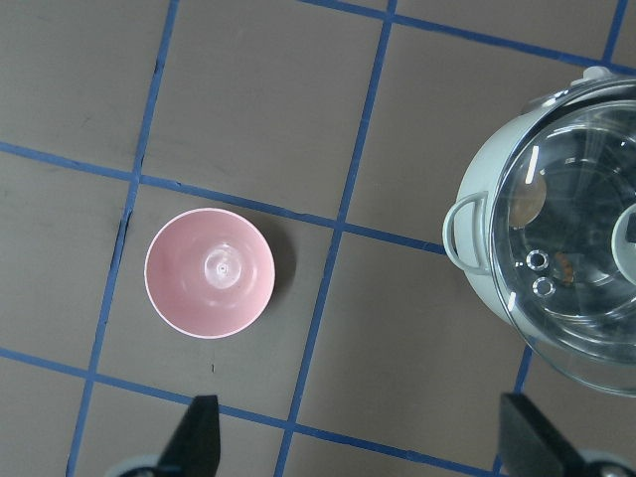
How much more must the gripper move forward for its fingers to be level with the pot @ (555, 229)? The pot @ (555, 229) is 29.7 centimetres ahead.
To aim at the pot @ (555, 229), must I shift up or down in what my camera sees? Nudge it up.
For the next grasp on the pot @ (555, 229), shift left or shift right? Confirmed: right.
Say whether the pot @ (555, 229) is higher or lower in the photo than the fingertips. In the photo, the pot @ (555, 229) appears higher than the fingertips.
